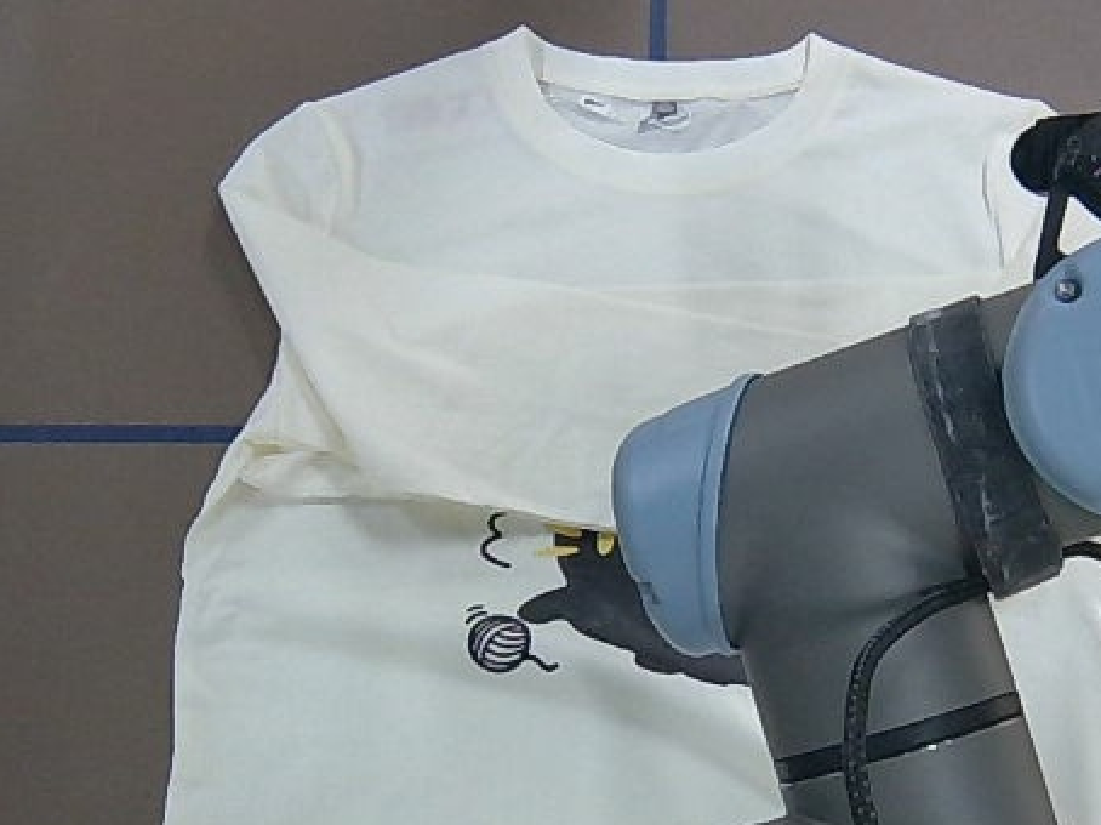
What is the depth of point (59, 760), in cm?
82.8
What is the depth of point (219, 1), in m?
0.994
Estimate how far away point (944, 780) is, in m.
0.467
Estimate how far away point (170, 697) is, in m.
0.847
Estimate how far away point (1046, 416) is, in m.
0.432
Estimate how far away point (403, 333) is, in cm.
89.9
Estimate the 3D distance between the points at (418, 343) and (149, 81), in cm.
24.9
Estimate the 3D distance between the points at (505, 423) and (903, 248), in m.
0.242
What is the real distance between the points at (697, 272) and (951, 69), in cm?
20.3
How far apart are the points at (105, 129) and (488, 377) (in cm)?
28.0
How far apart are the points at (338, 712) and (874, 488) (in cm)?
45.1
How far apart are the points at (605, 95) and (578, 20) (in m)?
0.054
